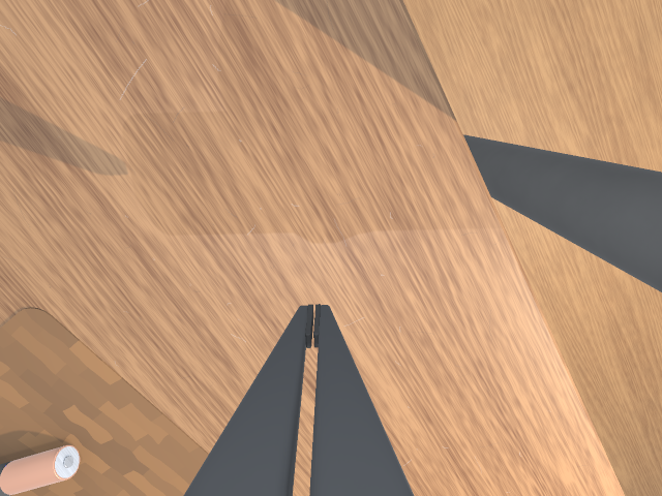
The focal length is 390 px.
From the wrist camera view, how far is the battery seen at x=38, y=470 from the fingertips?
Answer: The fingertips are 231 millimeters from the battery seen at x=38, y=470.
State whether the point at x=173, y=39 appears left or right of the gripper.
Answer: That's left.
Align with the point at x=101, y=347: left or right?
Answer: Looks like left.
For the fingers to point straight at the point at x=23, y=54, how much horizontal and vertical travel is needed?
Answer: That's 141 millimeters left and 101 millimeters up.
